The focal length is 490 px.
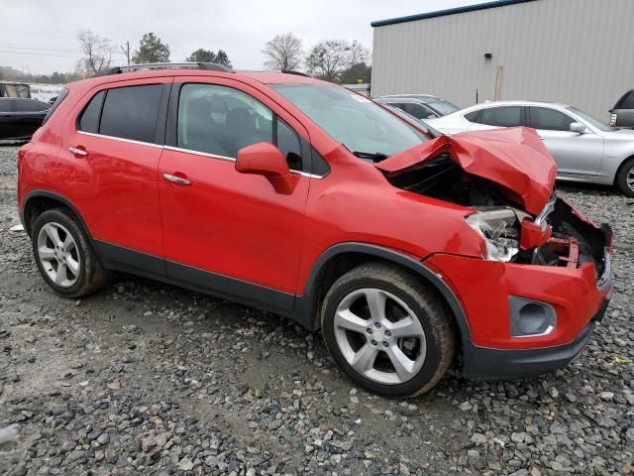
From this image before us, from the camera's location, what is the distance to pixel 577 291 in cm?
229

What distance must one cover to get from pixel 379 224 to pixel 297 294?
2.22 feet

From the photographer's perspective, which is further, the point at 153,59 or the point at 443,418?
the point at 153,59

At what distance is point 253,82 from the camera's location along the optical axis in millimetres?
2979

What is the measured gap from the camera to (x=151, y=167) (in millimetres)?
3174

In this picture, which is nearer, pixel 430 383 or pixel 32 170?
pixel 430 383

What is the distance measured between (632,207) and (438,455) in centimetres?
609

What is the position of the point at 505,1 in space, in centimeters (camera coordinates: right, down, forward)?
(666, -834, 1745)

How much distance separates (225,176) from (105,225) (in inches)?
46.5

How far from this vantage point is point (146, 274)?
349 cm

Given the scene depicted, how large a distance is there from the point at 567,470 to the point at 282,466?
49.8 inches

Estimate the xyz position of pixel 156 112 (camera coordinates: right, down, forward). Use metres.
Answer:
(-1.07, -0.83, 3.28)

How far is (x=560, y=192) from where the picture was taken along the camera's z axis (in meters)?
7.89

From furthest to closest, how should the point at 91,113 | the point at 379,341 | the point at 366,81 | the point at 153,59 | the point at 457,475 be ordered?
the point at 153,59 > the point at 366,81 > the point at 91,113 > the point at 379,341 > the point at 457,475

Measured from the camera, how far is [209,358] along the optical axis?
3.10 meters

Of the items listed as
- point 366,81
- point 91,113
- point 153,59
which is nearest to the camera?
point 91,113

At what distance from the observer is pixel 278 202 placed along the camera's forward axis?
271 centimetres

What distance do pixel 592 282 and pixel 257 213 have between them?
176 centimetres

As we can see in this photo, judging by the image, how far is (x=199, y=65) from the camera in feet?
11.2

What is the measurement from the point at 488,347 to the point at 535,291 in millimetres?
340

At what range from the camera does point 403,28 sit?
64.9ft

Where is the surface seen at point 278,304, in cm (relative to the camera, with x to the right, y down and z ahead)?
(-22, 39, 289)

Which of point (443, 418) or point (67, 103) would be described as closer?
point (443, 418)
